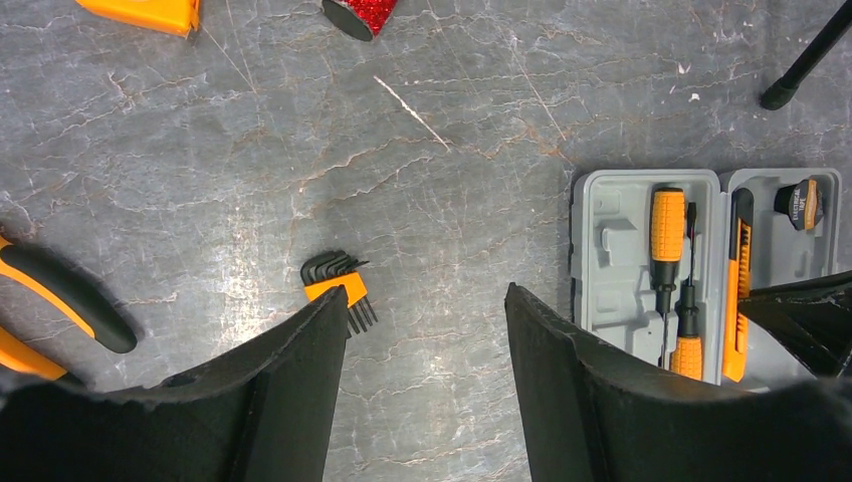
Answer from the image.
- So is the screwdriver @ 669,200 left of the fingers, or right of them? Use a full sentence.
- The lateral correction needed for the screwdriver @ 669,200 is to the right.
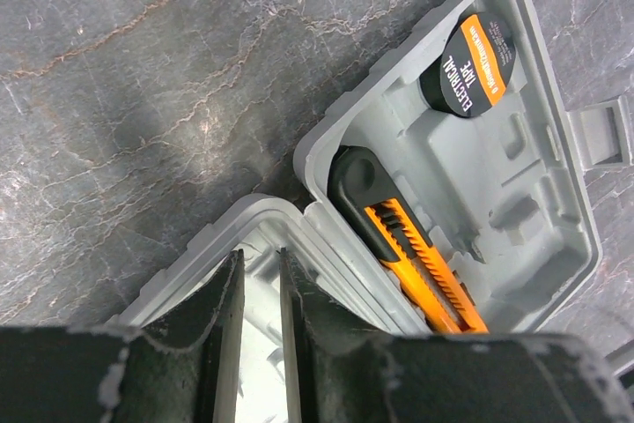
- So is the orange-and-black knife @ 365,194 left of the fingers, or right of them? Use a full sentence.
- The lateral correction needed for the orange-and-black knife @ 365,194 is to the right.
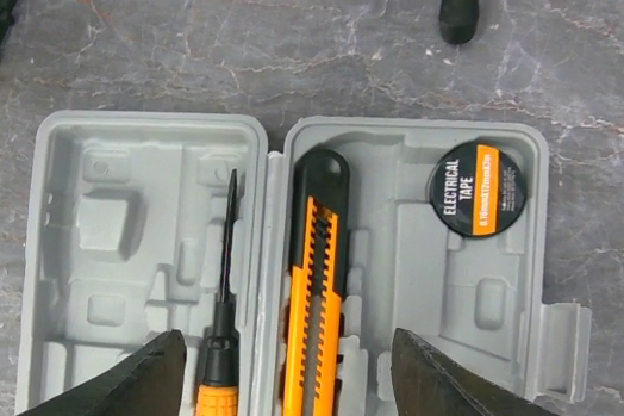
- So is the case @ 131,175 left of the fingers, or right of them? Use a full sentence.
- The lateral correction needed for the case @ 131,175 is to the left.
